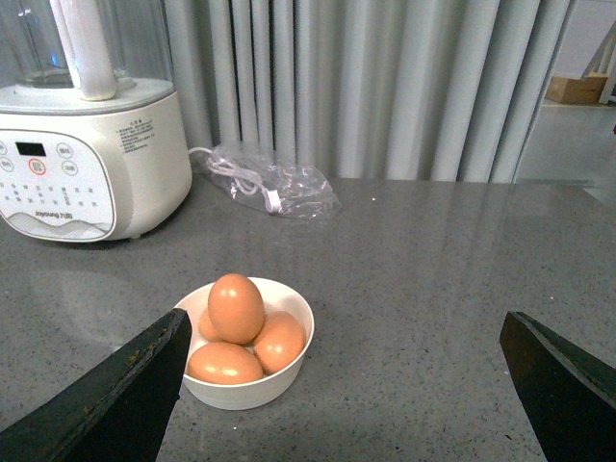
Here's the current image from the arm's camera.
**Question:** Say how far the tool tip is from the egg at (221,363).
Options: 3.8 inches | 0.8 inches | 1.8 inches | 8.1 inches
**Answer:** 8.1 inches

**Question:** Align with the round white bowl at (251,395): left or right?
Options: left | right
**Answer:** left

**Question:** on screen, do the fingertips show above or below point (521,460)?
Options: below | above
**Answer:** above

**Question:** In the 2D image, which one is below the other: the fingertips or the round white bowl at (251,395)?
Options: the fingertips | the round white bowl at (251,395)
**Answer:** the round white bowl at (251,395)

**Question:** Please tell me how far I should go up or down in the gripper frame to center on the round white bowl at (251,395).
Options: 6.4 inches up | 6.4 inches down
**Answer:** 6.4 inches down

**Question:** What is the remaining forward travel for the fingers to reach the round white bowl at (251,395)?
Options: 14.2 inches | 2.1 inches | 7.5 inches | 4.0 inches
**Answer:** 4.0 inches

